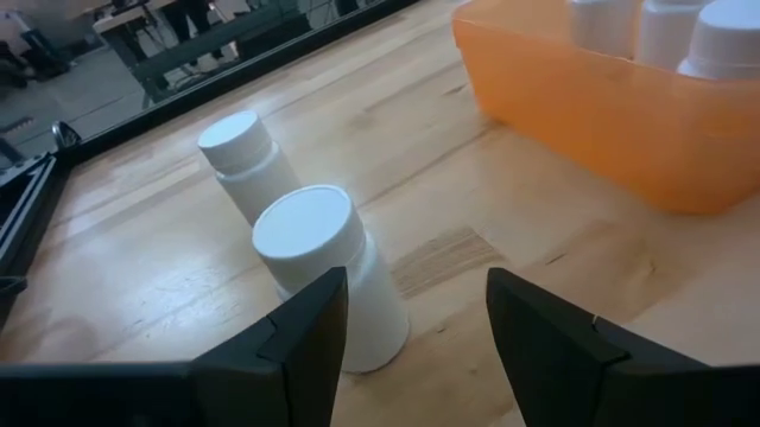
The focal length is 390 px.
In the left-right direction, how far is the orange basket at pixel (656,126) from the fingers, in inches? -> right by 3.9
How big is the sideways gap from the hand to the cap at pixel (310,237), and which way, in inches? -> left by 1.3
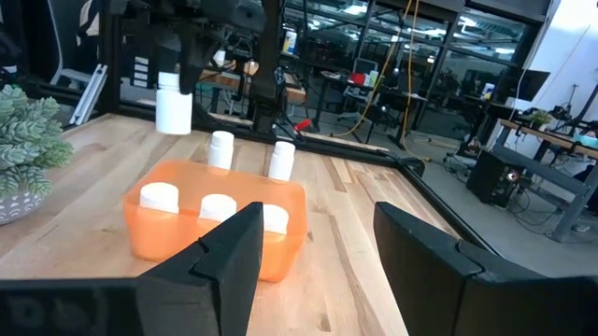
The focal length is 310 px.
In the left-right direction, how far is the bottle at pixel (173,103) from the fingers, in inches? -> left by 6.3
How big is the sideways gap from the hand to the orange basket at pixel (163,231), and which way, in inches? -> left by 5.5
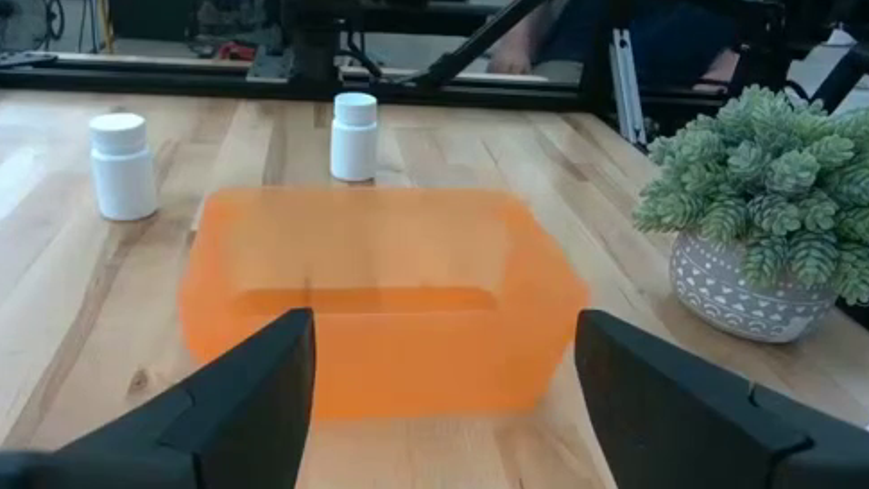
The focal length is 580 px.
In the left-right direction, how far is the bottle at pixel (122,154) from the fingers, in inches? -> left by 8.1
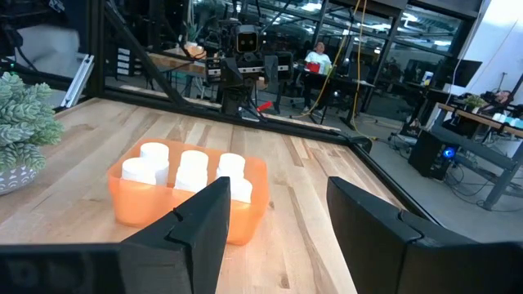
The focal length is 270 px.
In the left-right direction, how far is the orange basket at pixel (144,201) from the fingers, in inches? -> left by 5.4
